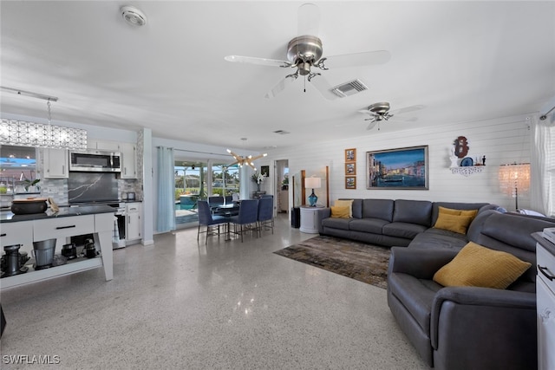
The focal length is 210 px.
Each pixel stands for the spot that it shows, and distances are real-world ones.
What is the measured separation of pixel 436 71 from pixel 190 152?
5769mm

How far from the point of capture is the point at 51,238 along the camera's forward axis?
7.66 feet

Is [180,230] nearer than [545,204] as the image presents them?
No

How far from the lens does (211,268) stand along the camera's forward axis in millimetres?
3182

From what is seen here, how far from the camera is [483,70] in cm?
219

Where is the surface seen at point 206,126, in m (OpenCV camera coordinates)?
(-1.46, -1.20, 4.36)

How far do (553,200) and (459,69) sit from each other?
8.89 feet

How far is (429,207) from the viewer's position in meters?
4.13

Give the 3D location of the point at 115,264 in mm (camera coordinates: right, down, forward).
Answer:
(-2564, 1265, 3334)

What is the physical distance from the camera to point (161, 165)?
17.5ft

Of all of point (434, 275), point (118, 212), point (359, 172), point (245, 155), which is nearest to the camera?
point (434, 275)

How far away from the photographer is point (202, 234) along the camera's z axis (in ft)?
17.5

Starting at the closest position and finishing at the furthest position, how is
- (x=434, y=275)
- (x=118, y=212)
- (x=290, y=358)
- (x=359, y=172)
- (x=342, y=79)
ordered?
(x=290, y=358) → (x=434, y=275) → (x=342, y=79) → (x=118, y=212) → (x=359, y=172)

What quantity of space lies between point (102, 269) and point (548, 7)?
5.45m

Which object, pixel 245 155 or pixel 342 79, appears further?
pixel 245 155

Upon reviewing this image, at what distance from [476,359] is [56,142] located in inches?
188

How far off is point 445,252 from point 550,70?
2.24 metres

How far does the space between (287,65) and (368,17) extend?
24.9 inches

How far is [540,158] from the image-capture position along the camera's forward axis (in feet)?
10.4

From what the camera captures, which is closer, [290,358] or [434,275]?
[290,358]

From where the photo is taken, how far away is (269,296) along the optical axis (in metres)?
2.36

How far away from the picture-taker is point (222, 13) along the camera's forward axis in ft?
4.74

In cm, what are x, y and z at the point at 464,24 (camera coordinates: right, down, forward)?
(139, -119, 156)
